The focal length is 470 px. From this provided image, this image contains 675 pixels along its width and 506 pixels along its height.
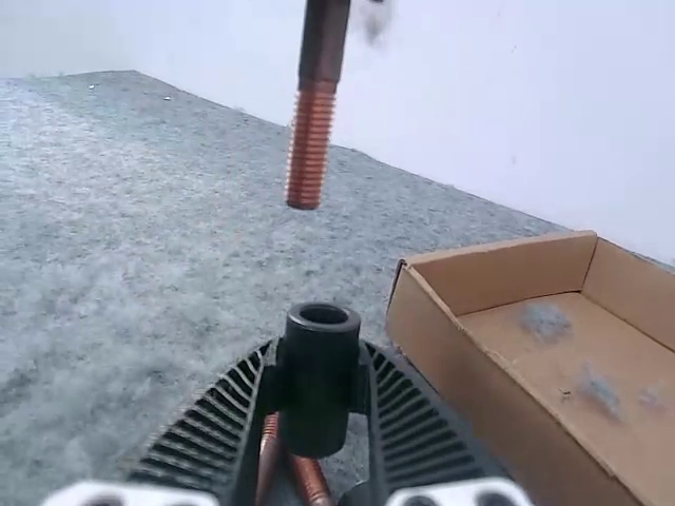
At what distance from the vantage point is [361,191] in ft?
1.296

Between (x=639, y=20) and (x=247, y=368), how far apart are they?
359 millimetres

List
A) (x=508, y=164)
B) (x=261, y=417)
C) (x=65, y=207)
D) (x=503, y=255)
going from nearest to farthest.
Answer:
(x=261, y=417)
(x=503, y=255)
(x=65, y=207)
(x=508, y=164)

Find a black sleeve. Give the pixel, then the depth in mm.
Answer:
(319, 364), 111 mm

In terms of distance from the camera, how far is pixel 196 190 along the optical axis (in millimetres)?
347

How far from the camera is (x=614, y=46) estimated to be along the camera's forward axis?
33.7 centimetres

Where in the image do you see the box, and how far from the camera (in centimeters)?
(496, 272), 25.1 centimeters

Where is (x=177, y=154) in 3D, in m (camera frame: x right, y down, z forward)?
(-0.145, -0.084, 0.403)

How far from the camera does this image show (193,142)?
43.3cm

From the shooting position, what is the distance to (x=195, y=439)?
85mm

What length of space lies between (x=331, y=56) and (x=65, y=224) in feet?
0.812

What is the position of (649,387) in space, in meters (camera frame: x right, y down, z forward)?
(0.145, 0.065, 0.230)

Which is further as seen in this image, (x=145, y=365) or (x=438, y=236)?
(x=438, y=236)

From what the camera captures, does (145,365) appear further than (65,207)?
No

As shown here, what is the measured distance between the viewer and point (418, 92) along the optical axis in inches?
16.93

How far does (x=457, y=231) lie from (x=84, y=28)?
2.086ft

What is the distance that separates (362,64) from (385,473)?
1.413 feet

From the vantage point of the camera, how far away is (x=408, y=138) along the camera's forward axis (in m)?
0.450

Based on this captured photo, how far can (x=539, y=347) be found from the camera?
0.243 meters
